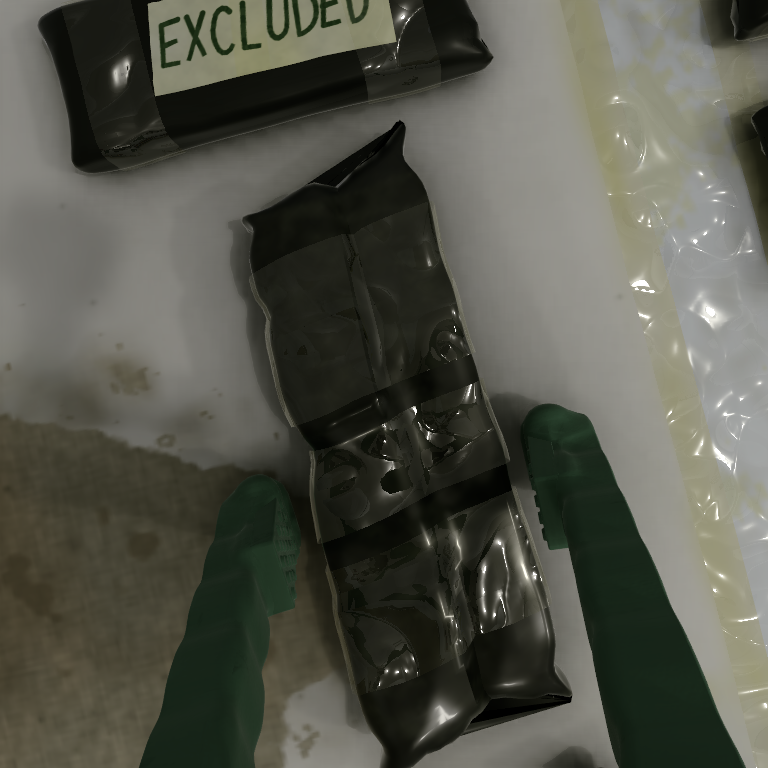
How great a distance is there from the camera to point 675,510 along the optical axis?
6.87 inches

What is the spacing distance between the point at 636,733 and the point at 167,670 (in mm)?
160

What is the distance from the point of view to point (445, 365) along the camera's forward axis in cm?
16.0

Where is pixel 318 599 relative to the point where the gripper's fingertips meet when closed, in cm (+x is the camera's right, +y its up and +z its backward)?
(-2.6, -3.7, -1.2)

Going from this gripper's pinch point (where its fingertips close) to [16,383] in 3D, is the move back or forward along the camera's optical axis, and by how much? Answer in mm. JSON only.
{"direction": "forward", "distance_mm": 20}

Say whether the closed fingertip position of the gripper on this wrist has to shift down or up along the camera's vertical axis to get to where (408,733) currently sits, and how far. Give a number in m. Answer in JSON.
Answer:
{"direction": "down", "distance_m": 0.059}

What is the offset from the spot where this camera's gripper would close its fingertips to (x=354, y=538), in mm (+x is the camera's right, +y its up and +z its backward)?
(-14, -12, 14)

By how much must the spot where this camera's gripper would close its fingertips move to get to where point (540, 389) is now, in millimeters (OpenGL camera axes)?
(39, 26, -7)

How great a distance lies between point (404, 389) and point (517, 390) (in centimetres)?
3.8

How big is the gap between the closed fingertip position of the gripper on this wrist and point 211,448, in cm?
6.2

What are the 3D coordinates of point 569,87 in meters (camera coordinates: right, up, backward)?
(0.054, 0.087, -0.177)

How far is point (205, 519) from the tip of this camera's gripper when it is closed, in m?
0.065

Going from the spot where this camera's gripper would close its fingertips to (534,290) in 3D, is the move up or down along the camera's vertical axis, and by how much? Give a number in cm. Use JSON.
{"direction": "up", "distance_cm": 5.5}

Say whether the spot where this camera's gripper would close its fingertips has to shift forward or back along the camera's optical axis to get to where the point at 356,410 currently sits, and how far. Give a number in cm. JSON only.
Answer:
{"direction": "back", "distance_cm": 1.9}

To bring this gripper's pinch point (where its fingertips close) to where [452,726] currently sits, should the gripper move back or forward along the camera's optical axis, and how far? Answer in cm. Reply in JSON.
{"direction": "back", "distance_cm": 2.1}

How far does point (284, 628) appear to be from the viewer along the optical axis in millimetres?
184

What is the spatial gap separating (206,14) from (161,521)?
147 millimetres

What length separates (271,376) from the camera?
18.4 centimetres

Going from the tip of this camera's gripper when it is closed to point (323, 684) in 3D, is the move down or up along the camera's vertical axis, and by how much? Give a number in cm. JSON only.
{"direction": "down", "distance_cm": 6.3}

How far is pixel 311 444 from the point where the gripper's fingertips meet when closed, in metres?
0.031
